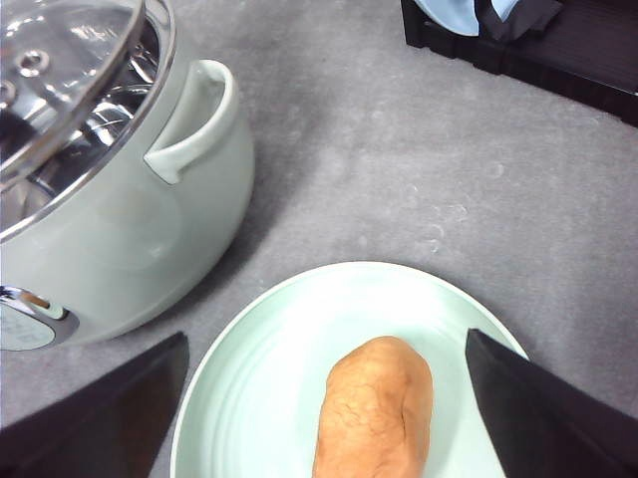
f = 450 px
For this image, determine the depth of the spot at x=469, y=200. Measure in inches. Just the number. 12.2
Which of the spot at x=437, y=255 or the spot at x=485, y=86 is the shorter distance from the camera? spot at x=437, y=255
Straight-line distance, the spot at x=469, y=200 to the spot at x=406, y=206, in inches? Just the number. 1.7
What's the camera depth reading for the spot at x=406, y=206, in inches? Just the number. 12.7
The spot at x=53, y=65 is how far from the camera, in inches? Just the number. 14.0
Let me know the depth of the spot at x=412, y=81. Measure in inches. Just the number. 15.0
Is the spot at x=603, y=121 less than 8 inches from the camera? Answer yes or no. no
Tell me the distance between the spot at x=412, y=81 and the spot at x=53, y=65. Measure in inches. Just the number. 11.3
